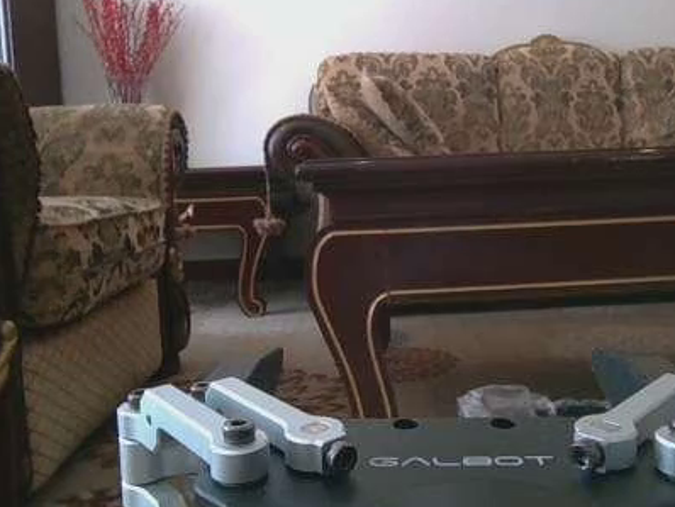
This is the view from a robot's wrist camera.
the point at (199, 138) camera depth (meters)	3.07
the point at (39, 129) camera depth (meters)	1.61
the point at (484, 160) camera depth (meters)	0.92
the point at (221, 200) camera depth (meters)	2.27
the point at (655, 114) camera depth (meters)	2.59
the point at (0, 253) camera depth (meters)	0.94
